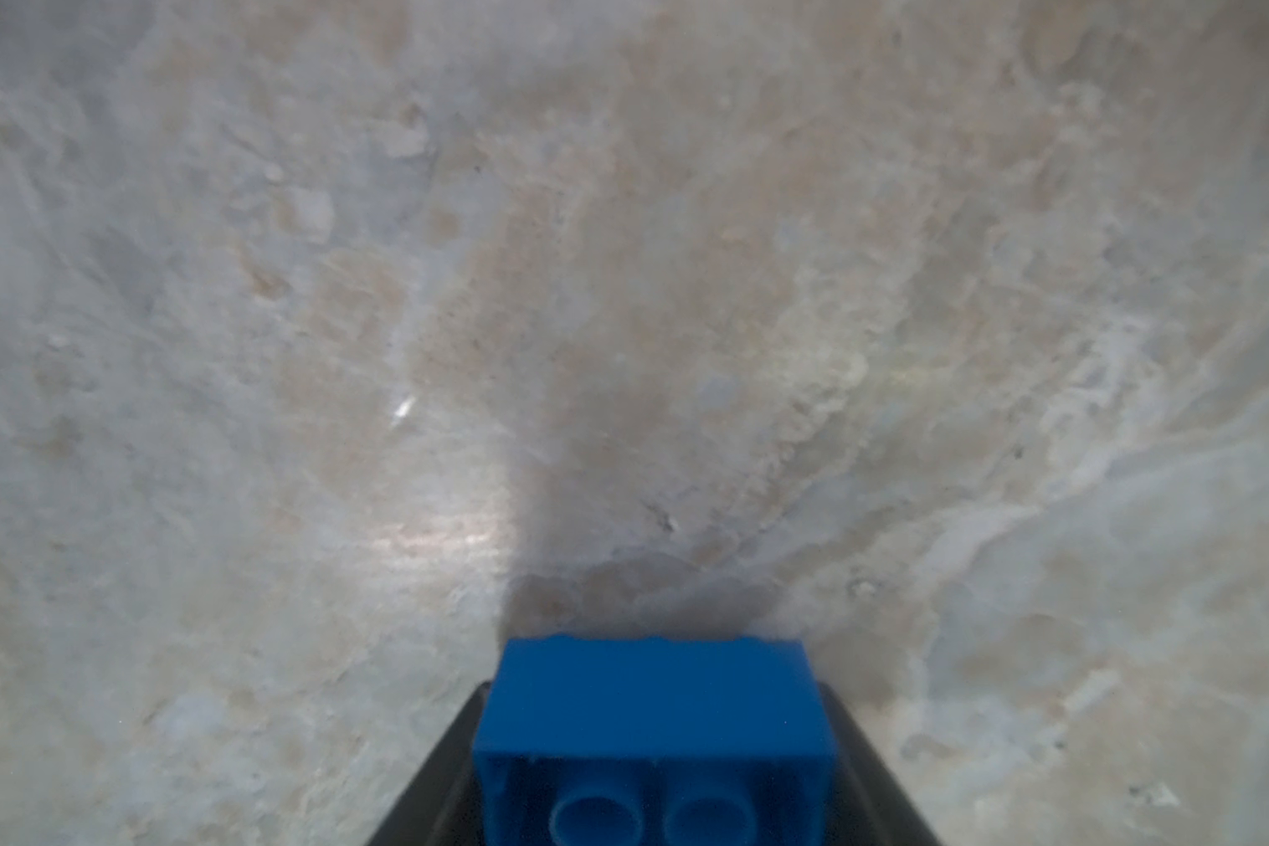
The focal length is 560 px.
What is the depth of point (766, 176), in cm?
7.4
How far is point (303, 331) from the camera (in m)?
0.08
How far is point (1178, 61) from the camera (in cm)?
6.9
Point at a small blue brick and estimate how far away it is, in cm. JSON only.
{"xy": [653, 754], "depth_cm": 7.5}
